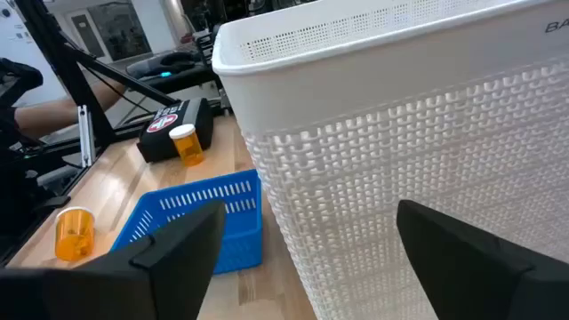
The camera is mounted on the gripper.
<question>What's the fingertip-to-target distance if the target is the small blue basket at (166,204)? In centimeters, please. Use a full sentence.</question>
<answer>Measured at the fingertips, my distance to the small blue basket is 30.2 cm.</answer>
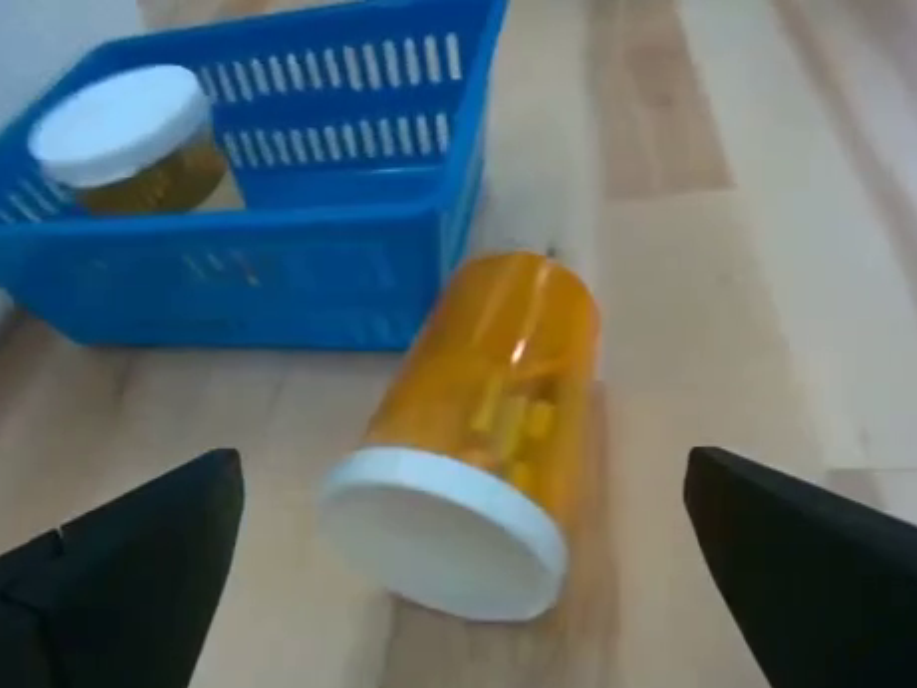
<question>What's the fingertip-to-target distance if the target is the orange pill bottle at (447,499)? In centimeters, please. Use a full sentence.</question>
<answer>Measured at the fingertips, my distance to the orange pill bottle is 0.7 cm.</answer>
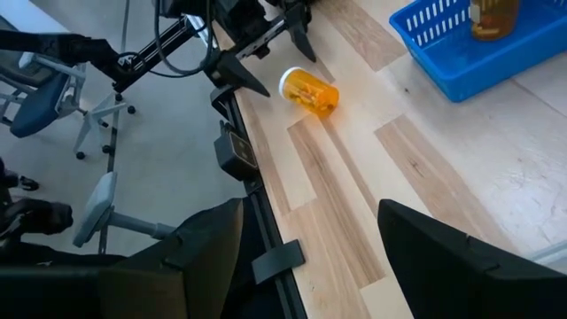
<question>What's the fingertip-to-target distance if the target is the white cap? In centimeters, please. Use a full sentence.</question>
<answer>Measured at the fingertips, my distance to the white cap is 28.4 cm.</answer>
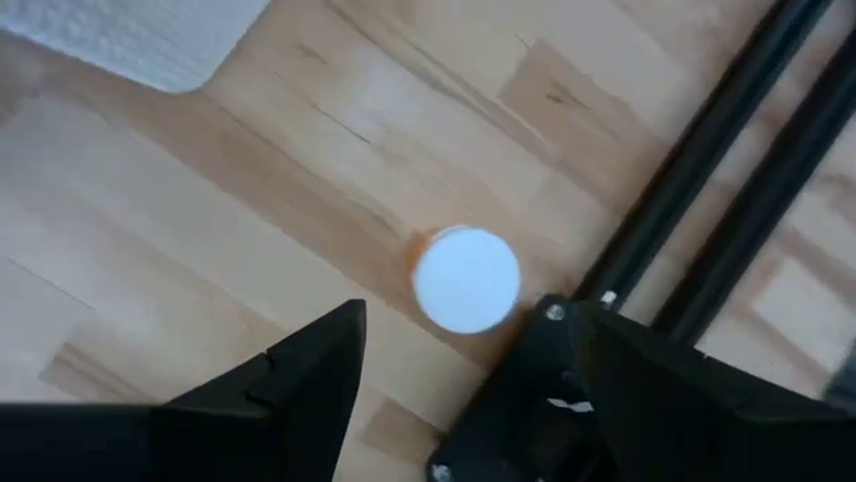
<question>What's the fingertip-to-target distance if the target is the white cap? In centimeters, please. Use a full sentence.</question>
<answer>Measured at the fingertips, my distance to the white cap is 7.8 cm.</answer>
